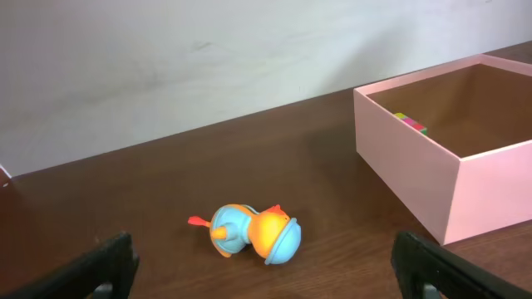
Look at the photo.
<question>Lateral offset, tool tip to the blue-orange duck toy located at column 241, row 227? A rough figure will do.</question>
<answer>Left 3 cm</answer>
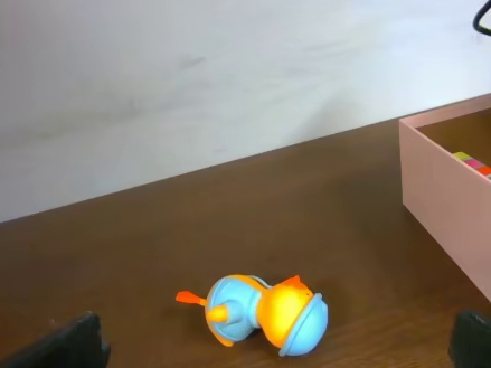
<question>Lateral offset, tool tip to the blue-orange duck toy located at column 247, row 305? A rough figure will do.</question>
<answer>Left 3 cm</answer>
